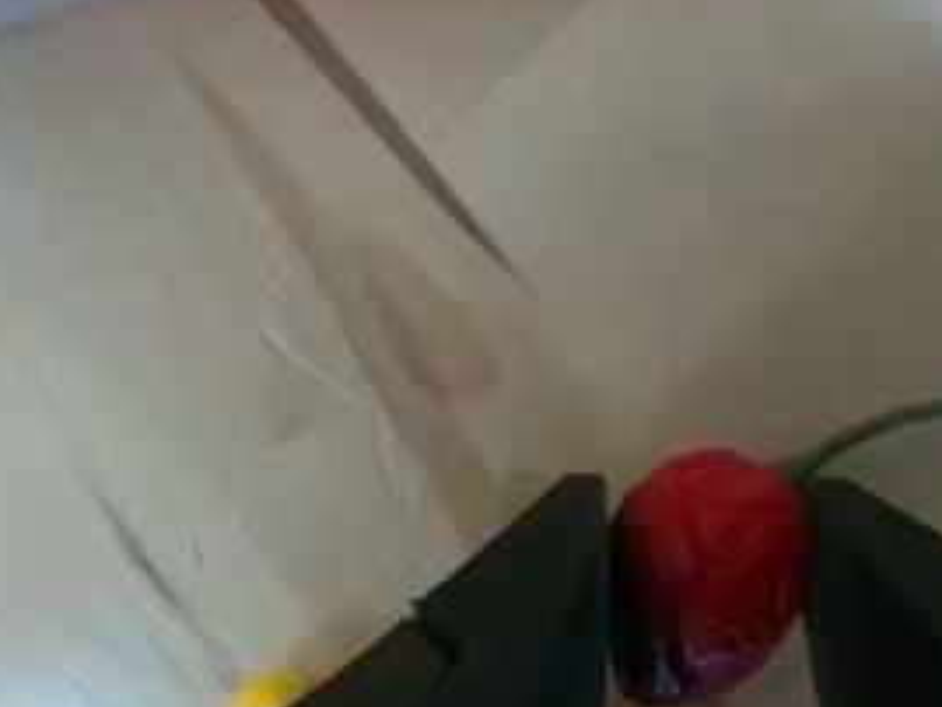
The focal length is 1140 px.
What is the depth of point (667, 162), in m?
0.11
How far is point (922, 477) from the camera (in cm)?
10.6
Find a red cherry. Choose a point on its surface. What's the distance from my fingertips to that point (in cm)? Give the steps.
Where the fingertips would meet: pixel (710, 524), depth ~ 11.0 cm
Red cherry: pixel (709, 537), depth ~ 10.1 cm
Ahead = object depth - fingertip depth = 10.1 - 11.0 = -0.9 cm
Right of the fingertips ~ -0.1 cm
Down from the fingertips ~ 0.0 cm
Total distance = sqrt(ahead**2 + right**2 + down**2) = sqrt((-0.9)**2 + (-0.1)**2 + 0.0**2) = 0.9 cm
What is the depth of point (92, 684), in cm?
13.2
